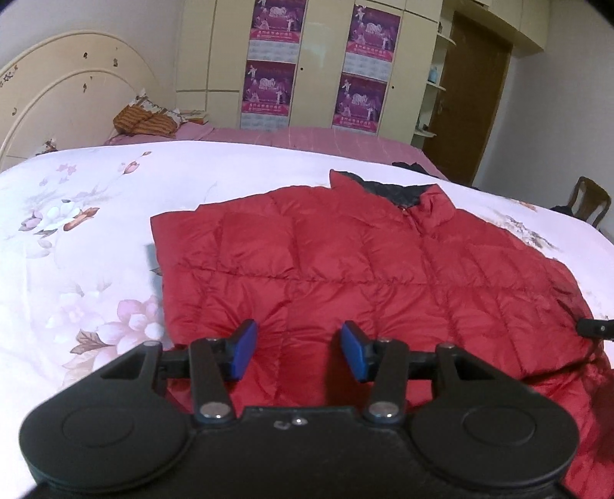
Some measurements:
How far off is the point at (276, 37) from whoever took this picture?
Looks like 172.6cm.
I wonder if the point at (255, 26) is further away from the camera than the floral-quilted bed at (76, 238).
yes
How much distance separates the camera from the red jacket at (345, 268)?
Looks like 20.8cm.
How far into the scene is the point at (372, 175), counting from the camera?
The camera is 47.4cm from the point at (372, 175).
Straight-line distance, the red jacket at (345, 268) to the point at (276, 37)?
The distance is about 230.9cm.
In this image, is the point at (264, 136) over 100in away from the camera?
no
